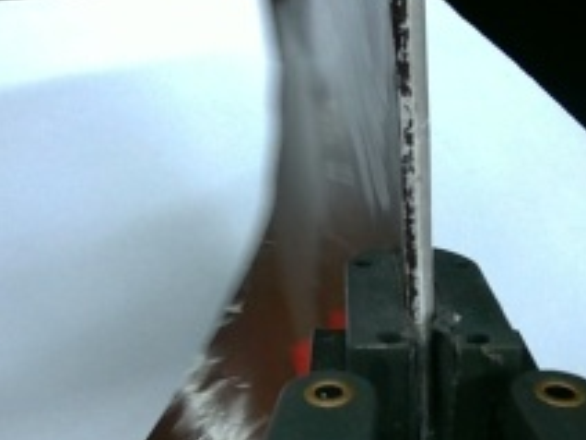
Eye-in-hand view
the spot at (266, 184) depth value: 14 inches.
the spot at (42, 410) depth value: 10 inches.
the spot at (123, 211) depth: 12 inches.
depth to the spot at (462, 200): 15 inches.
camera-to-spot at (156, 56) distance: 16 inches.
